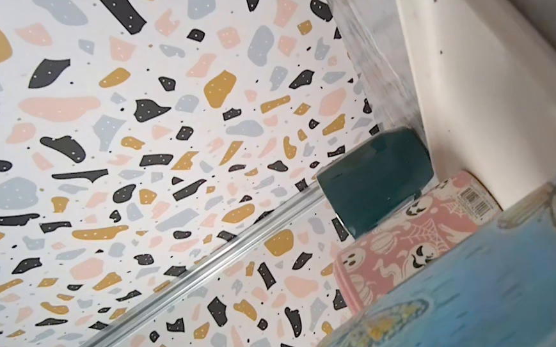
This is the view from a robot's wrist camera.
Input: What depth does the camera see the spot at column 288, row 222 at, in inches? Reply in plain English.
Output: 38 inches.
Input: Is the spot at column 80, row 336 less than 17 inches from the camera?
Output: no
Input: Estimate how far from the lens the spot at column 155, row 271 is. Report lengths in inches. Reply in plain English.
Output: Close to 37 inches.
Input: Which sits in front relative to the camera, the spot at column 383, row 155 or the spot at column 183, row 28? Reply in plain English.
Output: The spot at column 383, row 155 is closer to the camera.
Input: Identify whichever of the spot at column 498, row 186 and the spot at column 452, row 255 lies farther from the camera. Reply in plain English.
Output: It would be the spot at column 498, row 186.
